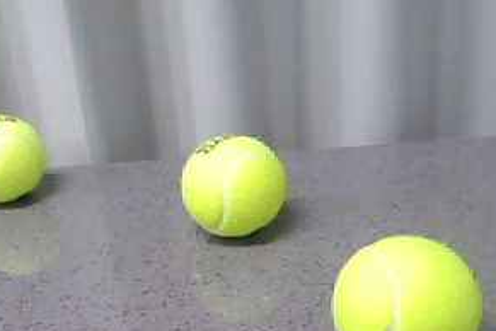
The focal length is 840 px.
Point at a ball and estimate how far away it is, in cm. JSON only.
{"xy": [404, 301], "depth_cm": 36.9}
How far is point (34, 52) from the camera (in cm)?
68.3
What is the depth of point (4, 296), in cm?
52.4
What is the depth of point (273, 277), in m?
0.50
